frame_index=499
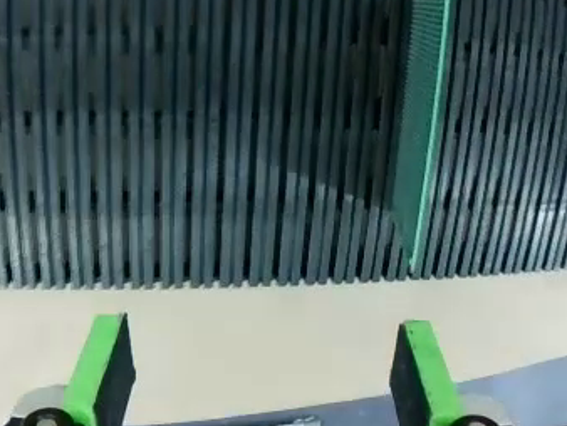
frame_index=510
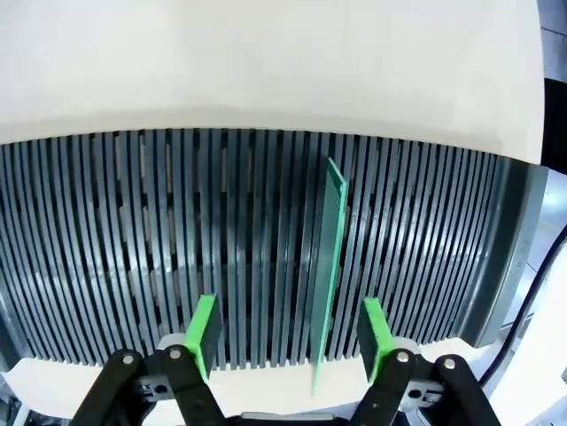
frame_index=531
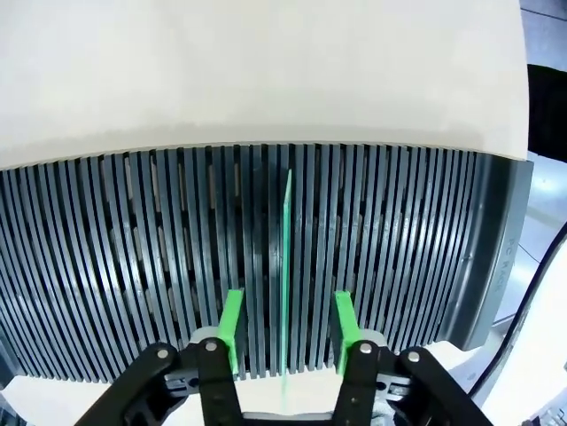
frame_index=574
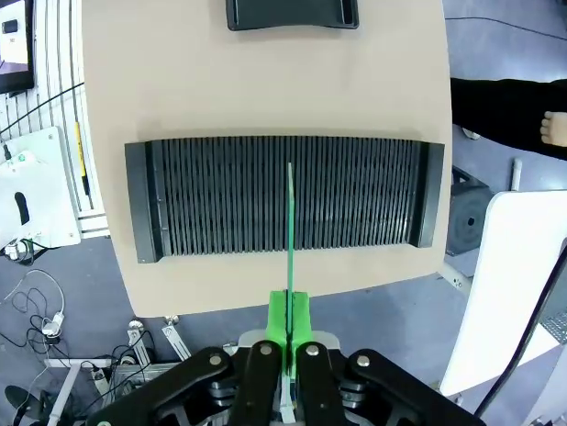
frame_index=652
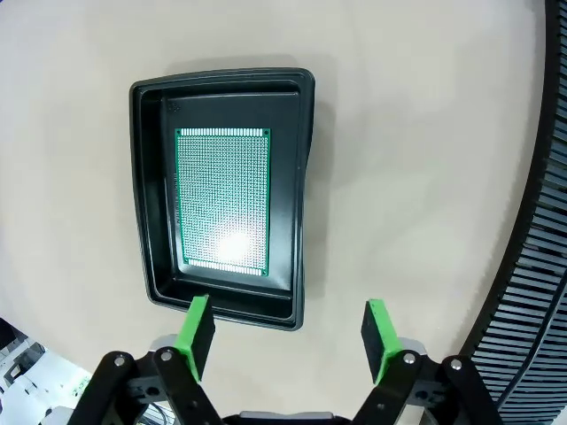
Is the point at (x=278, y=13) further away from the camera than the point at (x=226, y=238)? no
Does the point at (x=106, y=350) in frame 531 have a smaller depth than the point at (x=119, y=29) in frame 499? yes
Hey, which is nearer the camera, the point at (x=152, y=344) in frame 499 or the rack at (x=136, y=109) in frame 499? the rack at (x=136, y=109) in frame 499
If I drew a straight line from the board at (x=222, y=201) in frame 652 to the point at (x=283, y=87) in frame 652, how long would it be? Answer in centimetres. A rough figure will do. 10 centimeters
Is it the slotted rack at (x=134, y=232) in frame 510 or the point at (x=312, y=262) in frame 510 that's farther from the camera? the point at (x=312, y=262) in frame 510
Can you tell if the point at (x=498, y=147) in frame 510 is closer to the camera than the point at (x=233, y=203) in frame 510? no
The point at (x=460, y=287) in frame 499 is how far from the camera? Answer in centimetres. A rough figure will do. 38 centimeters
